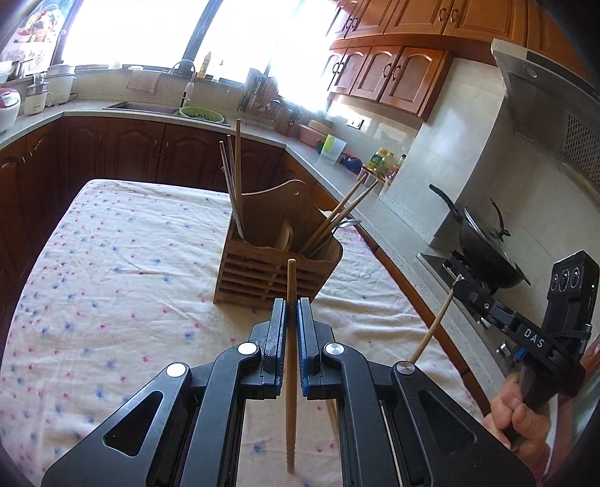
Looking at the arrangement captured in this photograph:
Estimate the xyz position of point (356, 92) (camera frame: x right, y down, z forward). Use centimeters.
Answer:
(41.5, -94.6, 115.5)

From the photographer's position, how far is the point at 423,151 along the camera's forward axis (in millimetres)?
836

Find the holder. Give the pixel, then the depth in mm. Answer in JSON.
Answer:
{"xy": [270, 274], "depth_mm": 296}

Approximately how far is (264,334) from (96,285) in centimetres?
29.6

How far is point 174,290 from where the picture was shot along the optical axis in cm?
30.1

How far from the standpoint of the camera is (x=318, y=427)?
215 millimetres

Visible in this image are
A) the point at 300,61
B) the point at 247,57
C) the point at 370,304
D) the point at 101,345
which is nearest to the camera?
the point at 101,345

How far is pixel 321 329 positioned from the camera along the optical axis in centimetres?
9.9

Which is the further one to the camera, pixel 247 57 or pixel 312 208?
pixel 247 57

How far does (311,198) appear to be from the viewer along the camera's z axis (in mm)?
313

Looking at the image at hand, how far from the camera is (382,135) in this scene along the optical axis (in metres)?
1.326

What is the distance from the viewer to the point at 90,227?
30.8cm

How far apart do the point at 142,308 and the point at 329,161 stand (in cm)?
133.2

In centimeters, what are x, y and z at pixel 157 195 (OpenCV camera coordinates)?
(-30.1, -11.7, 46.4)

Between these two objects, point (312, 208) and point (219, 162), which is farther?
point (219, 162)

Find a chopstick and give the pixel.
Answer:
(290, 375)

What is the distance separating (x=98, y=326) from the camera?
0.651 feet

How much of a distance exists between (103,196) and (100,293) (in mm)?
278

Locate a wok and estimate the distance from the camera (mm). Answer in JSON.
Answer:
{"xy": [484, 244], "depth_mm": 492}

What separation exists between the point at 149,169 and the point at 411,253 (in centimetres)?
134.5
